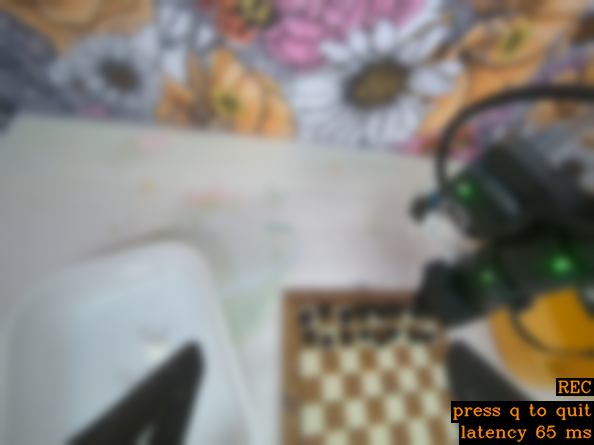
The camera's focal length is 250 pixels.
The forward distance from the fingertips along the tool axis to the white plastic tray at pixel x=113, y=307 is 15.6 centimetres.
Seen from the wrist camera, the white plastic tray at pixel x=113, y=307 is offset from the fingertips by 24.4 centimetres to the left.
